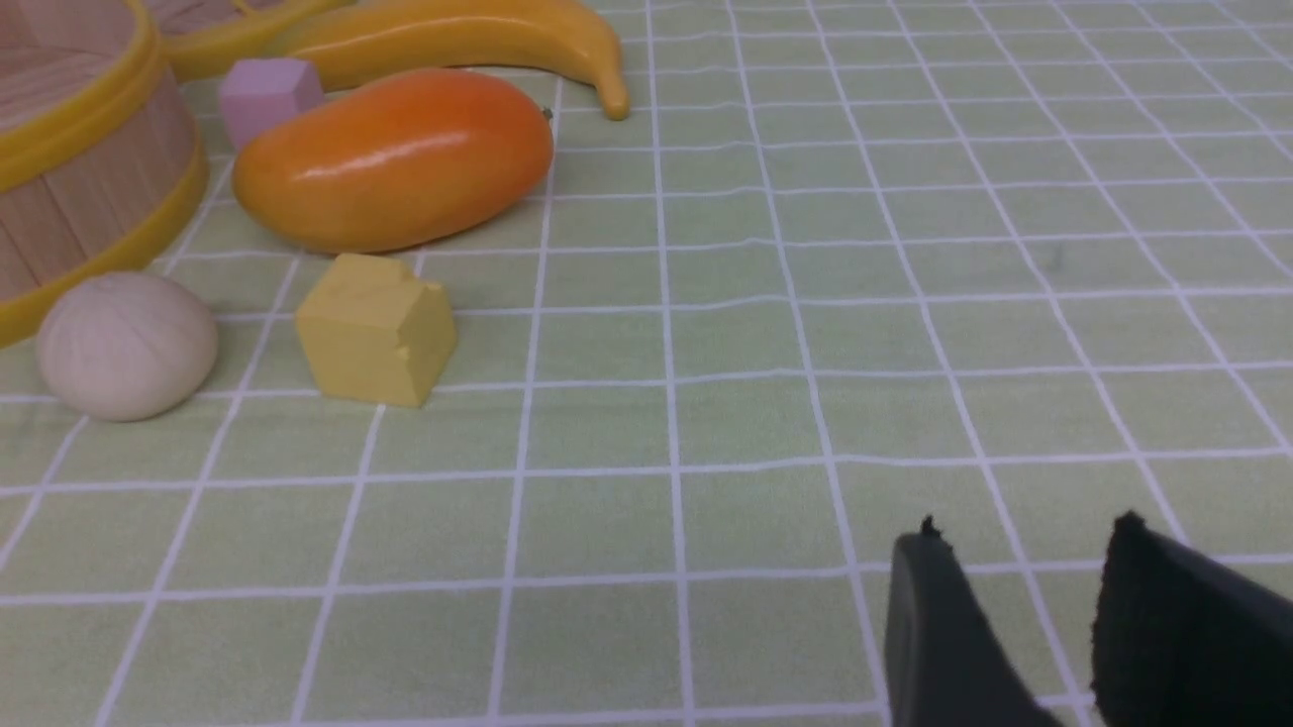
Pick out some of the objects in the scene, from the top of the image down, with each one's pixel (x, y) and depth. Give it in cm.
purple block: [257, 96]; 38.8 cm
orange mango: [404, 160]; 34.2 cm
brown basket: [103, 162]; 33.5 cm
yellow wooden block: [370, 330]; 28.4 cm

